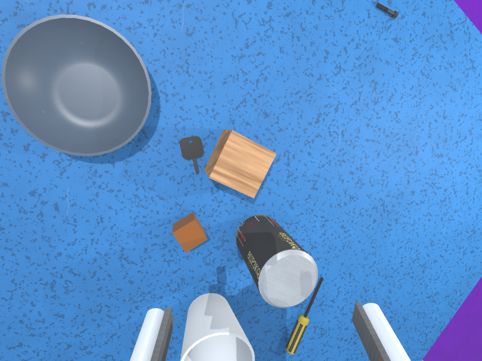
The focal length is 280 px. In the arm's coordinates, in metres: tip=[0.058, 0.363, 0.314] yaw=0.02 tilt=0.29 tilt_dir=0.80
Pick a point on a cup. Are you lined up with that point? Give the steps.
Cup: at (212, 322)
Spot straight below the gripper: (205, 186)
Error right in the image ~ -0.006 m (as if seen from straight overhead; perspective puts the point's pixel right of the landing spot)
Error up in the image ~ -0.148 m
Image right, in the arm's axes = (cos(yaw), sin(yaw)) = (cos(0.02), sin(0.02)) = (1.000, 0.020)
Image up, in the arm's axes = (-sin(yaw), cos(yaw)) = (-0.020, 1.000)
Move = error right * image right + error up * image up = -0.006 * (1.000, 0.020) + (-0.148) * (-0.020, 1.000) = (-0.003, -0.148) m
Goal = tip + move = (0.058, 0.363) + (-0.003, -0.148) = (0.055, 0.215) m
Distance to move = sqrt((-0.003)**2 + (-0.148)**2) = 0.148 m
Lined up (within 0.02 m)? 0.148 >= 0.02, so no
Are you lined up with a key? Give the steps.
Key: at (192, 150)
Spot straight below the gripper: (205, 186)
Error right in the image ~ -0.015 m
Error up in the image ~ 0.050 m
Image right, in the arm's axes = (cos(yaw), sin(yaw)) = (cos(0.02), sin(0.02)) = (1.000, 0.020)
Image up, in the arm's axes = (-sin(yaw), cos(yaw)) = (-0.020, 1.000)
Move = error right * image right + error up * image up = -0.015 * (1.000, 0.020) + 0.050 * (-0.020, 1.000) = (-0.016, 0.050) m
Goal = tip + move = (0.058, 0.363) + (-0.016, 0.050) = (0.042, 0.413) m
Distance to move = sqrt((-0.016)**2 + 0.050**2) = 0.052 m
Lined up (within 0.02 m)? 0.052 >= 0.02, so no
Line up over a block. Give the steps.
Block: at (239, 163)
Spot straight below the gripper: (205, 186)
Error right in the image ~ 0.034 m
Error up in the image ~ 0.038 m
Image right, in the arm's axes = (cos(yaw), sin(yaw)) = (cos(0.02), sin(0.02)) = (1.000, 0.020)
Image up, in the arm's axes = (-sin(yaw), cos(yaw)) = (-0.020, 1.000)
Move = error right * image right + error up * image up = 0.034 * (1.000, 0.020) + 0.038 * (-0.020, 1.000) = (0.033, 0.039) m
Goal = tip + move = (0.058, 0.363) + (0.033, 0.039) = (0.091, 0.402) m
Distance to move = sqrt(0.033**2 + 0.039**2) = 0.051 m
Already lined up (within 0.02 m)? 0.051 >= 0.02, so no
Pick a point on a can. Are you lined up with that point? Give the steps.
Can: at (276, 262)
Spot straight below the gripper: (205, 186)
Error right in the image ~ 0.055 m
Error up in the image ~ -0.054 m
Image right, in the arm's axes = (cos(yaw), sin(yaw)) = (cos(0.02), sin(0.02)) = (1.000, 0.020)
Image up, in the arm's axes = (-sin(yaw), cos(yaw)) = (-0.020, 1.000)
Move = error right * image right + error up * image up = 0.055 * (1.000, 0.020) + (-0.054) * (-0.020, 1.000) = (0.056, -0.053) m
Goal = tip + move = (0.058, 0.363) + (0.056, -0.053) = (0.114, 0.310) m
Distance to move = sqrt(0.056**2 + (-0.053)**2) = 0.077 m
Lined up (within 0.02 m)? 0.077 >= 0.02, so no
